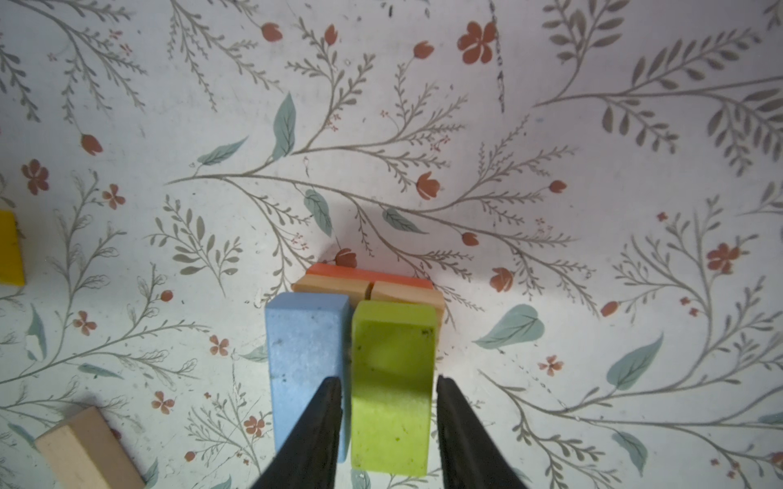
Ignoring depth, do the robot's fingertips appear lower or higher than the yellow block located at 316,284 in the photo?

The robot's fingertips are lower in the photo.

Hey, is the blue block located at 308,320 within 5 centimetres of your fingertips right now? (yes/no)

Yes.

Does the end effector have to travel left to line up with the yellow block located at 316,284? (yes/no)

Yes.

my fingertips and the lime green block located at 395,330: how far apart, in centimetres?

Estimated at 2.1 centimetres.

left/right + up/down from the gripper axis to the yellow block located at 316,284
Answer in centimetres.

Shift 2.9 centimetres to the left and 2.1 centimetres up.

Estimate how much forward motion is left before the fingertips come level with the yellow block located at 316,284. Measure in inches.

Approximately 1.3 inches.

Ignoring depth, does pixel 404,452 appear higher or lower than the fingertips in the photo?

Pixel 404,452 is lower in the photo.

